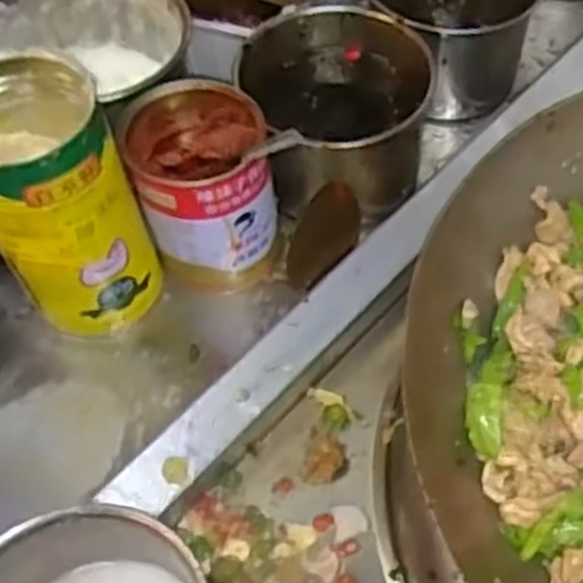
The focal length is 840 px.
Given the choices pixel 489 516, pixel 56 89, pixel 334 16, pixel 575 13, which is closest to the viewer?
pixel 489 516

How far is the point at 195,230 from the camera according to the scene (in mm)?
631

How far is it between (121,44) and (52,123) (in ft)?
0.585

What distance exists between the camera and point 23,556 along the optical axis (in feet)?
1.562

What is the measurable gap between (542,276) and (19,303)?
1.342ft

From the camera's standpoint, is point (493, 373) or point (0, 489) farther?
point (0, 489)

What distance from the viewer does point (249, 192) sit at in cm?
61.0

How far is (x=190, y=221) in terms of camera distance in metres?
0.618

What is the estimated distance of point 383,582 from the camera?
1.884 ft

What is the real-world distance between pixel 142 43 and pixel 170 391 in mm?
317

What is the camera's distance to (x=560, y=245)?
578mm

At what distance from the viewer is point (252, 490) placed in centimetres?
62.7

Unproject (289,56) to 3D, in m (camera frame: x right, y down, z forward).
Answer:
(0.001, -0.188, 0.715)

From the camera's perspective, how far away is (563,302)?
0.562 meters

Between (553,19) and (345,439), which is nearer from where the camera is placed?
(345,439)

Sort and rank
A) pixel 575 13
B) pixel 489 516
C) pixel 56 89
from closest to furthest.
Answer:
1. pixel 489 516
2. pixel 56 89
3. pixel 575 13

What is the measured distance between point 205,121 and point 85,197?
0.128 m

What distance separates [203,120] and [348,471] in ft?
0.918

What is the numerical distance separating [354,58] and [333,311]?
21.0 centimetres

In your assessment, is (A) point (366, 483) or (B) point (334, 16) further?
(B) point (334, 16)

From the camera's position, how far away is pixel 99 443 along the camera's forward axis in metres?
0.624

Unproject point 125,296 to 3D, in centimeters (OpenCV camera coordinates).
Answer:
(-12.1, 0.5, 65.6)

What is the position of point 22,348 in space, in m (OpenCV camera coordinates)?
(-0.202, 0.046, 0.679)
